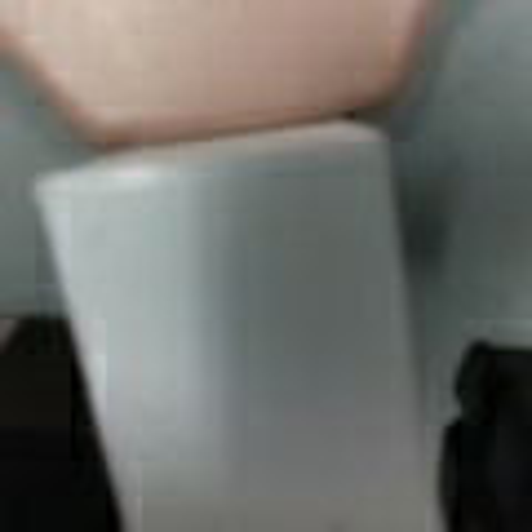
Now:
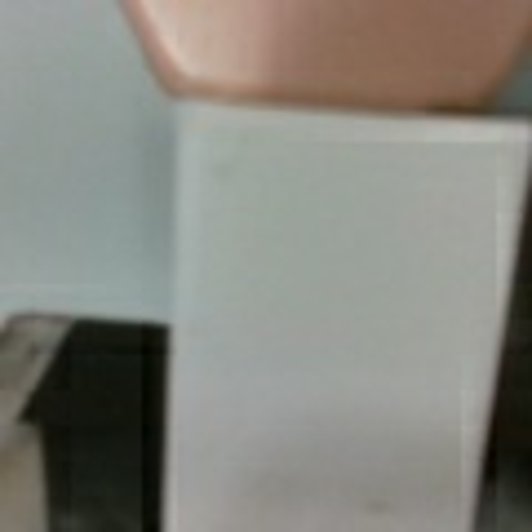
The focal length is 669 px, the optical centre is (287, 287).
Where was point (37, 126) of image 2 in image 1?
out of view
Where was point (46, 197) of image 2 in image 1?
out of view
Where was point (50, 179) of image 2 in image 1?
out of view
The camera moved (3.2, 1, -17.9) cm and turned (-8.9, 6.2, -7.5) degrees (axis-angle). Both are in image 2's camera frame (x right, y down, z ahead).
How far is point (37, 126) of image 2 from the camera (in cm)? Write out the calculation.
Same point in image 1: out of view, so can't triangulate
Depth by eye ~ 24.2 cm
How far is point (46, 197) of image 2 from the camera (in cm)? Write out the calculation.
Same point in image 1: out of view, so can't triangulate
Depth by eye ~ 25.2 cm
